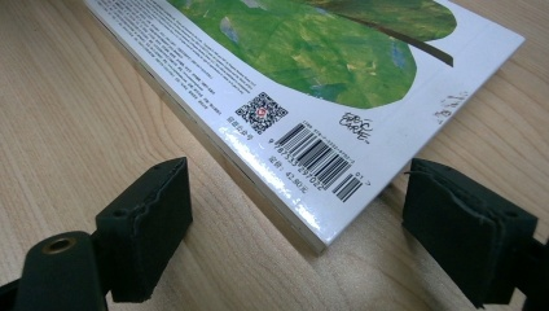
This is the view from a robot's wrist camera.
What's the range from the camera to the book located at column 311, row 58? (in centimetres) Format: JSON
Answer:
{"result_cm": 11.8}
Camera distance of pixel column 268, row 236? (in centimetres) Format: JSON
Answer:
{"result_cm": 9.8}
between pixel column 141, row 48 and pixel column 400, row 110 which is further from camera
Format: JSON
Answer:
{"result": "pixel column 141, row 48"}
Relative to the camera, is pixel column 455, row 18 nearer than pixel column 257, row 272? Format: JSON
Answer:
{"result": false}
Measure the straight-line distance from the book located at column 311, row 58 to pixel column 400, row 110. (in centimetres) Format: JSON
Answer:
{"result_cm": 4.2}
